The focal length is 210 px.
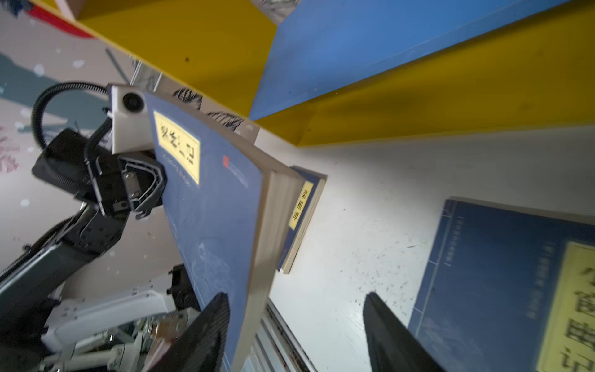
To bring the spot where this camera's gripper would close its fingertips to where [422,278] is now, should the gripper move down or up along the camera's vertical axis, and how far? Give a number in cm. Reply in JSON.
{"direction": "down", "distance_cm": 4.7}

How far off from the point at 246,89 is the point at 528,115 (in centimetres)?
40.4

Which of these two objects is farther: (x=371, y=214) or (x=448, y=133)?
(x=371, y=214)

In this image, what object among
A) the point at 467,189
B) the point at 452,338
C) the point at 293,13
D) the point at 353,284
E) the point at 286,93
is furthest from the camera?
the point at 293,13

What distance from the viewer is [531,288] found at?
16.4 centimetres

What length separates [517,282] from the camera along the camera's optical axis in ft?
0.561

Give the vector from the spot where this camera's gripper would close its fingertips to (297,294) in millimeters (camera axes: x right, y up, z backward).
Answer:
(2, -134, -278)

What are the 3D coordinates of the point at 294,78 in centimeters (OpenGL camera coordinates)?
(-0.3, 14.4, -30.7)

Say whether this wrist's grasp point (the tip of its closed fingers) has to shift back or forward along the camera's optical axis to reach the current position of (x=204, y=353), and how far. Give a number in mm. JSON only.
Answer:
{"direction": "back", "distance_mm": 24}

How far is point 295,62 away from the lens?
32.1 centimetres

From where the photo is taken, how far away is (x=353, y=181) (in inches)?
13.78

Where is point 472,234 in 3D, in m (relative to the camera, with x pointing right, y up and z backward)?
(0.172, -0.047, -0.204)

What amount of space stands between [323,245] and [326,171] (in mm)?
131

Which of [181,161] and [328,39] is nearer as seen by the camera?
[181,161]

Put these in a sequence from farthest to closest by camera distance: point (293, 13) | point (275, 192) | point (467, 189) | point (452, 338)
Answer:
point (293, 13) > point (467, 189) > point (452, 338) > point (275, 192)

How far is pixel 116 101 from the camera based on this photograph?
0.238m

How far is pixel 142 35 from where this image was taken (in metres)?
0.316

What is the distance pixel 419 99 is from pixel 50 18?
2.738 ft

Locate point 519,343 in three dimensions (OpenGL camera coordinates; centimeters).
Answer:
(17.2, -11.6, -16.1)

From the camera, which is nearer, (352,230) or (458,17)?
(458,17)

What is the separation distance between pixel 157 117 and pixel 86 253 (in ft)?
0.899

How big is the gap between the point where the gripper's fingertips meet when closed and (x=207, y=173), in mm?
87

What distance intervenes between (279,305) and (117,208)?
0.302 meters

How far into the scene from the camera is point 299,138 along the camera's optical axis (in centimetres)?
49.6

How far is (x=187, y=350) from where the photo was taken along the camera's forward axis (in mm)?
63

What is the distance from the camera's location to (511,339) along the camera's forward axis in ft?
0.540

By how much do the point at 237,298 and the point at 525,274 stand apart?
224mm
